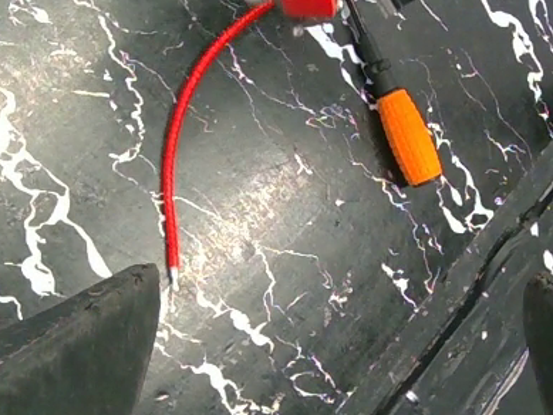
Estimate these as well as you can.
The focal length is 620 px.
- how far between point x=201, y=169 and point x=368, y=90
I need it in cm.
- Looks like 13.0 cm.
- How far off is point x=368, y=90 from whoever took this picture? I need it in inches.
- The camera is 16.1 in from point x=368, y=90.
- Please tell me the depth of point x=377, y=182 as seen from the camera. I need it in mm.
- Looks like 409 mm.
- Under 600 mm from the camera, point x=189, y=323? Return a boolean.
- True
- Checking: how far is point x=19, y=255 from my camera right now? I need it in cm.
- Its depth is about 31.6 cm.
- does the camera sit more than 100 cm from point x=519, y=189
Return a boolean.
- False
